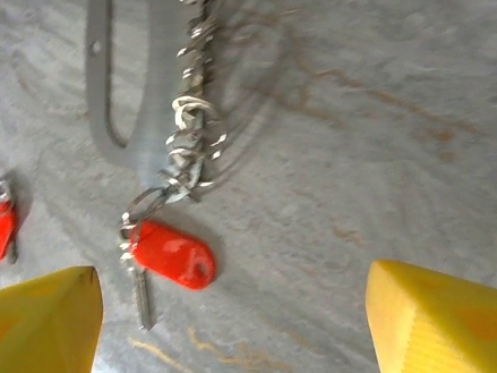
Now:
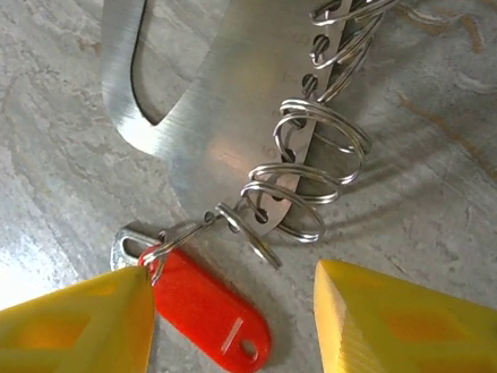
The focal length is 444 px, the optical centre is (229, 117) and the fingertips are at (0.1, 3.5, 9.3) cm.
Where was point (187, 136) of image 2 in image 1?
[142, 147]
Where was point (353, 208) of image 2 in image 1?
[233, 153]
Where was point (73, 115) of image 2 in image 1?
[79, 162]
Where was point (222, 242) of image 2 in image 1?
[174, 206]
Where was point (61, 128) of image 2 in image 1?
[73, 173]
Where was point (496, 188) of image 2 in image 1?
[292, 113]
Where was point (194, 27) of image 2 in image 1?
[134, 84]
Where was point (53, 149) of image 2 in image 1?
[71, 189]
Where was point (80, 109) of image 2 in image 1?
[83, 156]
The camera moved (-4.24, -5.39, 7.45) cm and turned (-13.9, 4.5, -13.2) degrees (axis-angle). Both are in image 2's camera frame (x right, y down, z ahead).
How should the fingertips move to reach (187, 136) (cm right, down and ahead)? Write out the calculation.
In image 1: (142, 147)
Lens distortion: small
With the camera's turn undone = (142, 147) rotated by (13.9, -4.5, 13.2) degrees = (111, 13)
Parallax in y = 13 - 136 = -123 px
Pixels from centre = 13 - 117 = -104 px
Depth = (focal length × move down - pixels from centre × move ahead) / parallax = (444 × (-5.39) - (-104) × 7.45) / (-123) = (-2393.16 - (-774.8)) / (-123) = -1618.36 / (-123) = 13.2 cm
Right of the camera = (x - centre x) × depth / focal length = (187 - 229) × 13.2 / 444 = -1.2 cm
Down from the camera = (y - centre y) × depth / focal length = (136 - 117) × 13.2 / 444 = 0.6 cm
From the fingertips = (right, down, depth) - fingertips = (-1.2, 0.6, 13.2) - (0.1, 3.5, 9.3) = (-1.3, -2.9, 3.9) cm
Between the fingers? no
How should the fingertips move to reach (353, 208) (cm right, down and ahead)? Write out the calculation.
In image 1: (233, 153)
Lens distortion: small
With the camera's turn undone = (233, 153) rotated by (13.9, -4.5, 13.2) degrees = (202, 41)
Parallax in y = 41 - 208 = -167 px
Pixels from centre = 41 - 117 = -76 px
Depth = (focal length × move down - pixels from centre × move ahead) / parallax = (444 × (-5.39) - (-76) × 7.45) / (-167) = (-2393.16 - (-566.2)) / (-167) = -1826.96 / (-167) = 10.9 cm
Right of the camera = (x - centre x) × depth / focal length = (353 - 229) × 10.9 / 444 = 3.0 cm
Down from the camera = (y - centre y) × depth / focal length = (208 - 117) × 10.9 / 444 = 2.2 cm
From the fingertips = (right, down, depth) - fingertips = (3.0, 2.2, 10.9) - (0.1, 3.5, 9.3) = (2.9, -1.3, 1.6) cm
Between the fingers? no
